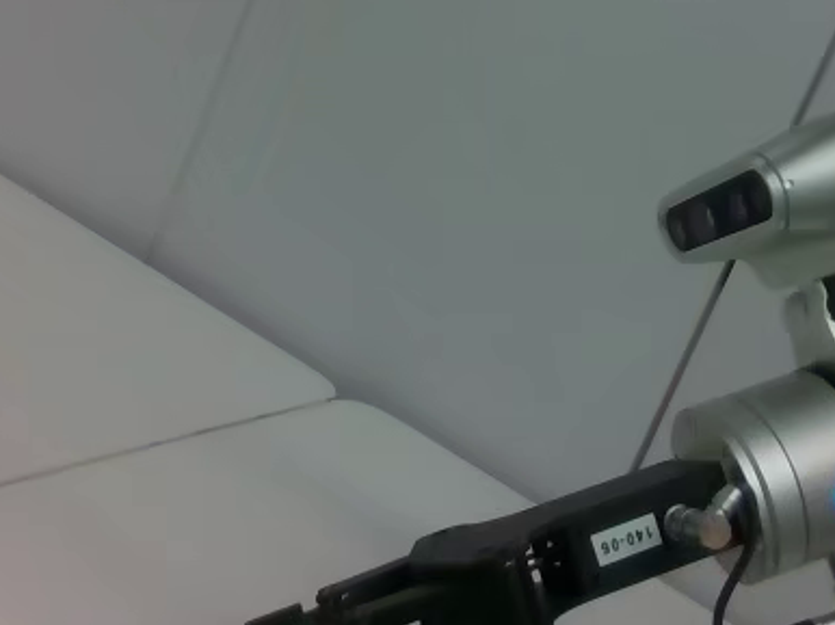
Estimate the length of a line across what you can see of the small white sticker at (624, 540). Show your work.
True size ≈ 2.2 cm
Edges: (596, 551), (658, 528)
Apparent size = √((658 − 596)² + (551 − 528)²) = 66 px
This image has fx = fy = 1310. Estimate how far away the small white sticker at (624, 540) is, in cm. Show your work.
Depth = focal length × true size / apparent size = 1310 × 2.2 / 66 = 43.7 cm
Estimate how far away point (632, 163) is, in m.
0.816
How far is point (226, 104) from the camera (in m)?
0.948
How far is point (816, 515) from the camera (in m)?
0.432
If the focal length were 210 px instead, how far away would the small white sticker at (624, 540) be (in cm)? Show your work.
Depth = focal length × true size / apparent size = 210 × 2.2 / 66 = 7.0 cm
